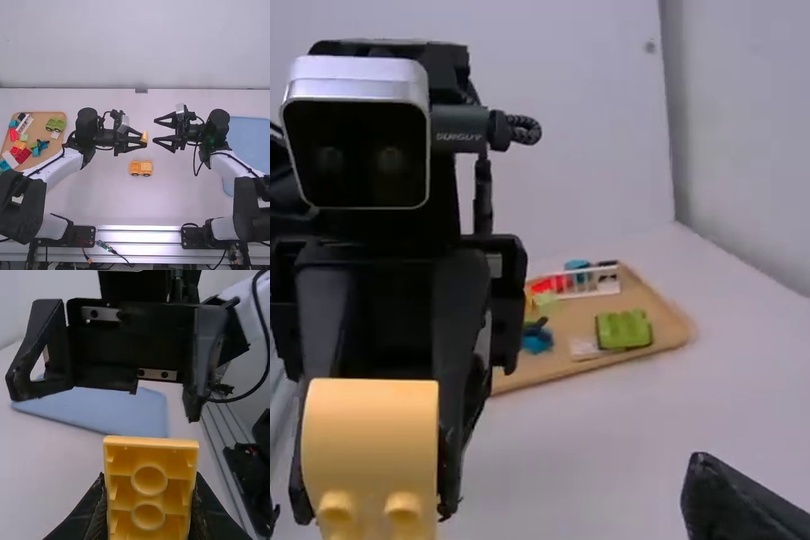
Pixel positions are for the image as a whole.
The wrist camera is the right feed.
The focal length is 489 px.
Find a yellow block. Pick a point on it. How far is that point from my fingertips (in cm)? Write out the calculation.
Where the fingertips would meet: at (477, 482), depth ≈ 9.5 cm
Yellow block: at (369, 447), depth ≈ 11.3 cm
Ahead = object depth − fingertip depth = 11.3 − 9.5 = 1.8 cm
Right of the fingertips ≈ -2.5 cm
Down from the fingertips ≈ -0.1 cm
Straight-line distance = √(ahead² + right² + down²) = √(1.8² + (-2.5)² + (-0.1)²) = 3.1 cm
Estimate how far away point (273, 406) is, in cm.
58.8
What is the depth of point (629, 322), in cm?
58.2
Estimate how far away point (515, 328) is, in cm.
20.8
